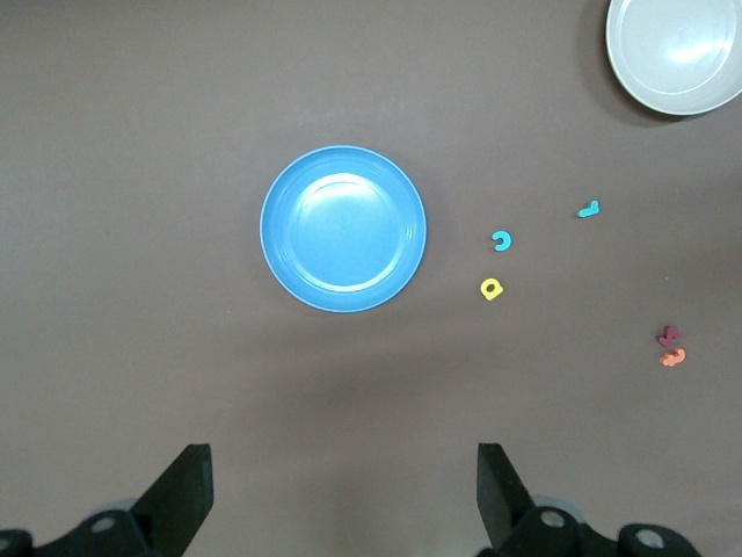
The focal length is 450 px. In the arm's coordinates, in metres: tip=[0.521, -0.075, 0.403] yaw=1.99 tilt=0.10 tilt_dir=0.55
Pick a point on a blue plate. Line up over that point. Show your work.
Blue plate: pixel (343, 229)
Going straight down, the gripper lands at: (361, 272)
Error right in the picture ≈ -0.021 m
Error up in the picture ≈ 0.054 m
Picture right, in the arm's axes = (cos(yaw), sin(yaw)) = (cos(1.99), sin(1.99)) = (-0.407, 0.913)
Picture up, in the arm's axes = (-sin(yaw), cos(yaw)) = (-0.913, -0.407)
Move = error right * picture right + error up * picture up = -0.021 * (-0.407, 0.913) + 0.054 * (-0.913, -0.407) = (-0.041, -0.041) m
New position = tip + move = (0.521, -0.075) + (-0.041, -0.041) = (0.480, -0.116) m
Distance to move = sqrt((-0.041)^2 + (-0.041)^2) = 0.058 m
Lined up before the move (within 0.02 m)? 0.058 >= 0.02, so no
